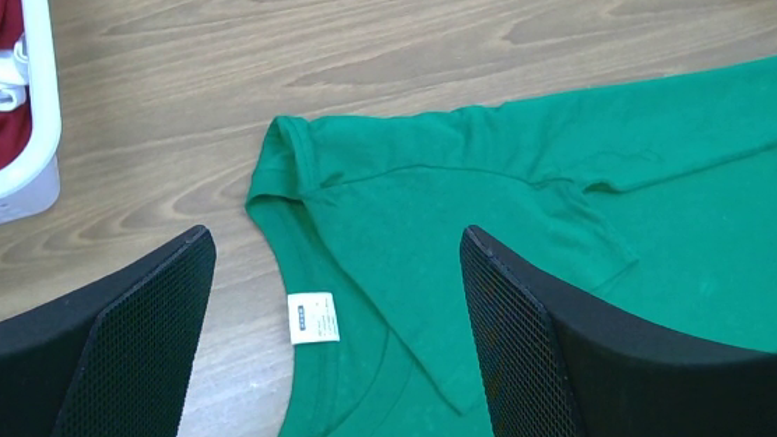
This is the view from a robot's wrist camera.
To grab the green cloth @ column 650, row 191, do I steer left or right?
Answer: right
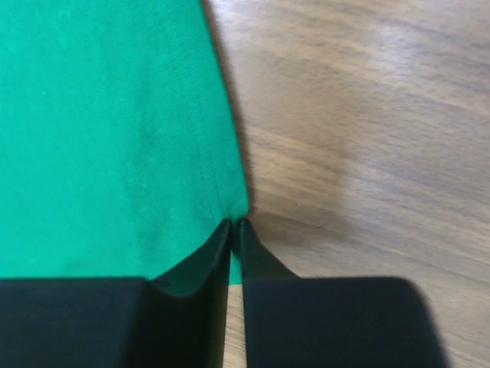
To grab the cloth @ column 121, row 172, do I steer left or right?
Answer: left
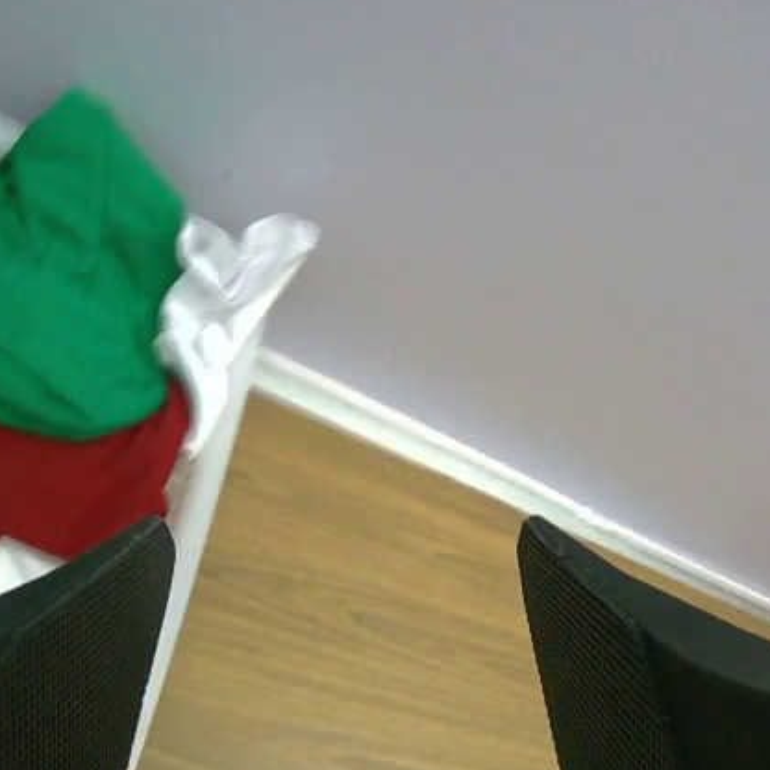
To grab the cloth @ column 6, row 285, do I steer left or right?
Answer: left
